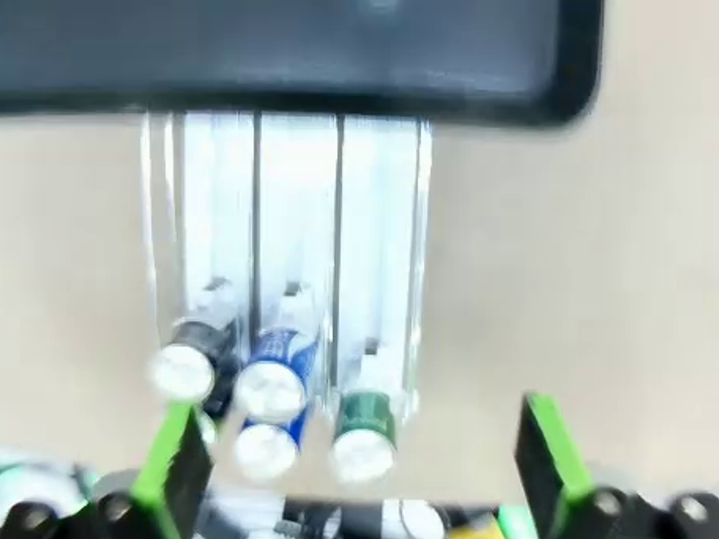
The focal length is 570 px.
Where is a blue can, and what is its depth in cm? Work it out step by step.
Pixel: (273, 382)
Endpoints: (242, 368), (309, 382)
Size in pixels = sqrt((309 - 242)**2 + (382 - 368)**2) = 68 px
Physical size ~ 5.0 cm
Distance = focal length * physical size / size in pixels = 570 * 5.0 / 68 = 41.9 cm
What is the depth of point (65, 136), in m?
0.509
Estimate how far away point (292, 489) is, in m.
0.587
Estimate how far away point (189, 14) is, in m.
0.306
